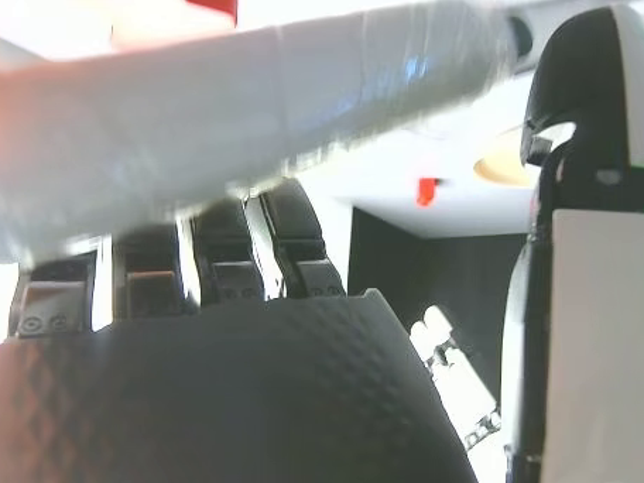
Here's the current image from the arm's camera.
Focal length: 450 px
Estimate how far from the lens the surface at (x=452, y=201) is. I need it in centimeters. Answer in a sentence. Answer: Along the camera's viewing axis, the surface at (x=452, y=201) is 52.0 centimeters out.
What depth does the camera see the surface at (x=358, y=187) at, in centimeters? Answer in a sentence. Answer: Measured from the camera, the surface at (x=358, y=187) is 48.4 centimeters away.
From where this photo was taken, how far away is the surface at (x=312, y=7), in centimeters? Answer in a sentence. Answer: The surface at (x=312, y=7) lies at roughly 20.6 centimeters from the camera.
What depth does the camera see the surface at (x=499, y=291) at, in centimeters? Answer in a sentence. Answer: The range from the camera to the surface at (x=499, y=291) is 68.9 centimeters.
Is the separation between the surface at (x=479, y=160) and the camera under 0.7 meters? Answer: yes
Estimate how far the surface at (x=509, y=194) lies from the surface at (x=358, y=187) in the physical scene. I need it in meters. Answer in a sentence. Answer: From the surface at (x=358, y=187) to the surface at (x=509, y=194) it is 0.162 meters.
